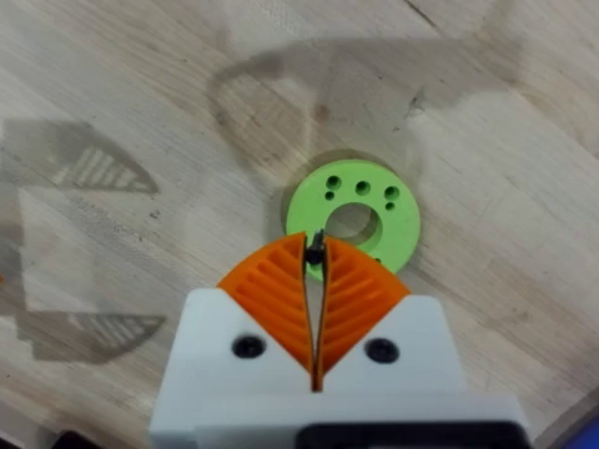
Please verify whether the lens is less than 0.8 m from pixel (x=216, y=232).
yes

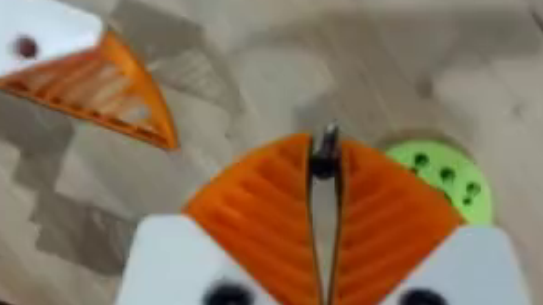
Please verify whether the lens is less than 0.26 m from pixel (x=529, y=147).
no

